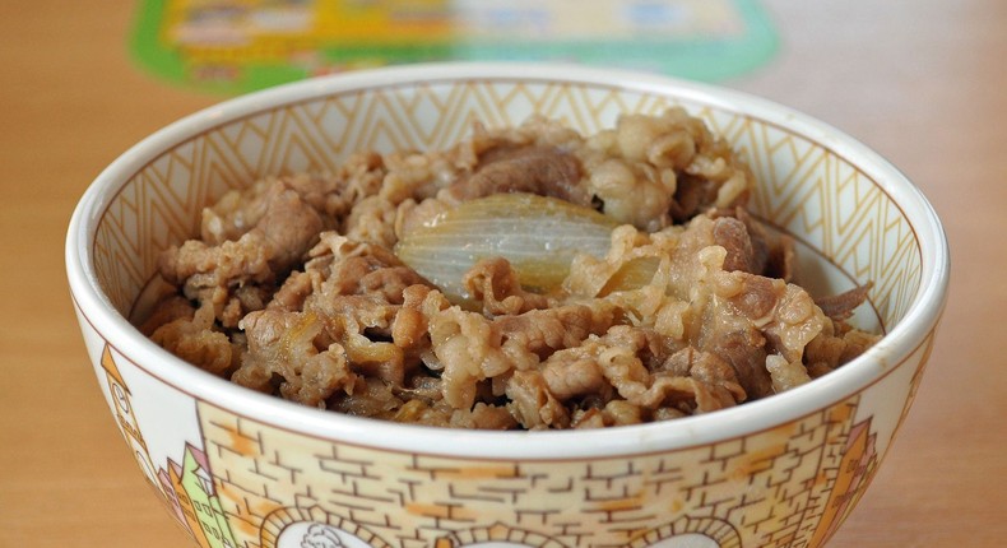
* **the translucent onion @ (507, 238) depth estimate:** 31.8 centimetres.
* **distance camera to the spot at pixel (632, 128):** 33.5 centimetres.
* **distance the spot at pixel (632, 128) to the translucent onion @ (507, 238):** 3.9 centimetres.
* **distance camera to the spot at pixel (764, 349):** 28.6 centimetres.
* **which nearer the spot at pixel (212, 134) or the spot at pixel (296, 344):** The spot at pixel (296, 344).
